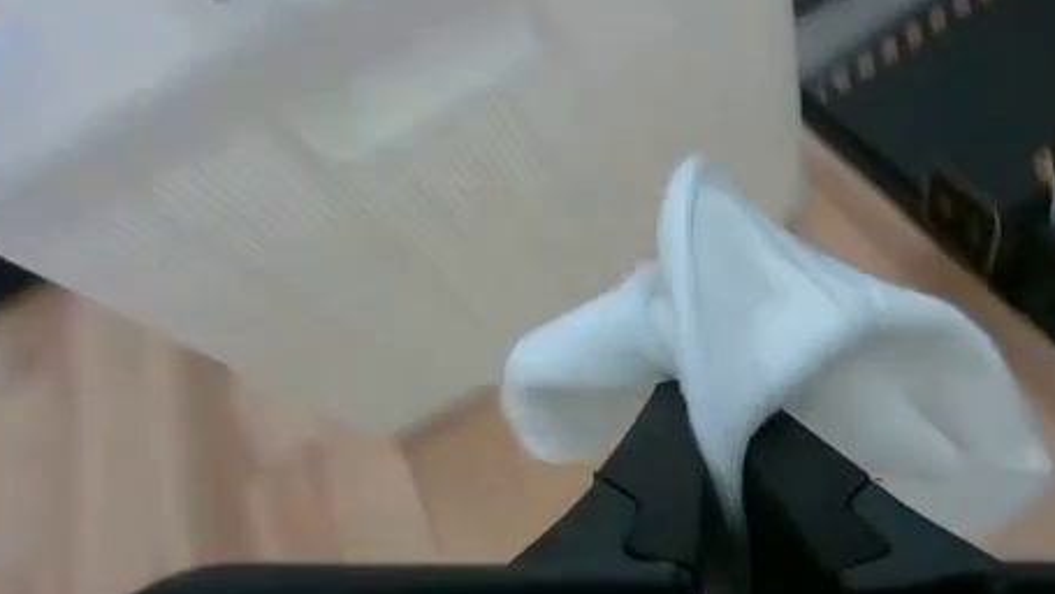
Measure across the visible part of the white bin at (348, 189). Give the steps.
Actual size ≈ 28.2 cm
Edge pixels: (6, 255), (793, 66)
Size in the image = √((793 − 6)² + (255 − 66)²) = 809 px
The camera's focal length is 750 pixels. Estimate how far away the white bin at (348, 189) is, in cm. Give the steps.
Distance = focal length × actual size ÷ size in the image = 750 × 28.2 ÷ 809 = 26.1 cm
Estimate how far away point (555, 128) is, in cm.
28.1
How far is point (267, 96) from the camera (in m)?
0.222
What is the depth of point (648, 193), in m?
0.328
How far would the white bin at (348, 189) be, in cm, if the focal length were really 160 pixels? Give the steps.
Distance = focal length × actual size ÷ size in the image = 160 × 28.2 ÷ 809 = 5.6 cm
